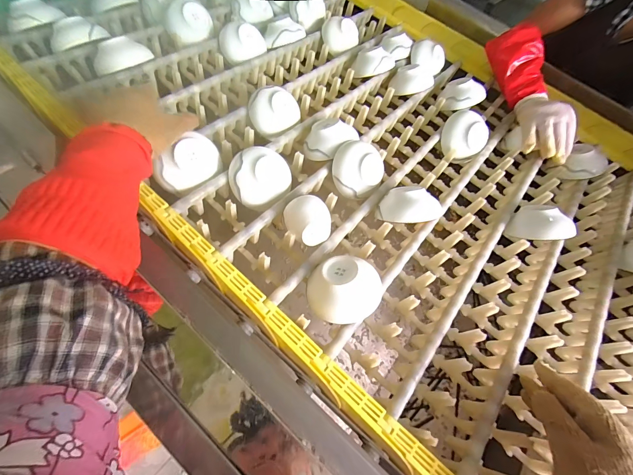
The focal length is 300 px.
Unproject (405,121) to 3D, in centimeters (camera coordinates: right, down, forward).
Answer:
(22.0, -28.7, 73.1)

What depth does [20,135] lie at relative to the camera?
0.390m

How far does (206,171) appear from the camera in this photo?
1.620ft

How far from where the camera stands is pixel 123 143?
1.073 ft

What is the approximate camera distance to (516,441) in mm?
403

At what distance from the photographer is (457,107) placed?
71.0 centimetres

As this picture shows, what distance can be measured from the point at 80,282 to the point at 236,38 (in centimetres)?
62.1

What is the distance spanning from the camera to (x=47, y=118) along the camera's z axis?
16.71 inches

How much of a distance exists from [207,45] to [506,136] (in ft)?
2.381

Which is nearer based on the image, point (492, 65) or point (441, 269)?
point (441, 269)

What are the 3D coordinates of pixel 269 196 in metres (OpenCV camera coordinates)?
(-0.080, -0.070, 0.511)

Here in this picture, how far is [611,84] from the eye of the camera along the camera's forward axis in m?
0.711

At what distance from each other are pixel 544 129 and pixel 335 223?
507mm

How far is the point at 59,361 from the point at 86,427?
39 mm

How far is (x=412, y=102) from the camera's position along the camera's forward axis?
69.0 centimetres

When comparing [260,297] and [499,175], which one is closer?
[260,297]

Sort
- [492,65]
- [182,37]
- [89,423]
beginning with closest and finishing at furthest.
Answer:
[89,423]
[182,37]
[492,65]

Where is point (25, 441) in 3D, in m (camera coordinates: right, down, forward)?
(-0.135, 0.095, 0.139)

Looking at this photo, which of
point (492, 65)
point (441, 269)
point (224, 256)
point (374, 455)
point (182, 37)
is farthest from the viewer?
point (492, 65)

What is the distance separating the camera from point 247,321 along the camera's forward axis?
1.257ft

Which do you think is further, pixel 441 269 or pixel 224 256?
pixel 441 269

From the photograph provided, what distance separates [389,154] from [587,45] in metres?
0.542

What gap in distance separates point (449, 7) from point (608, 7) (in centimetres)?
38.3
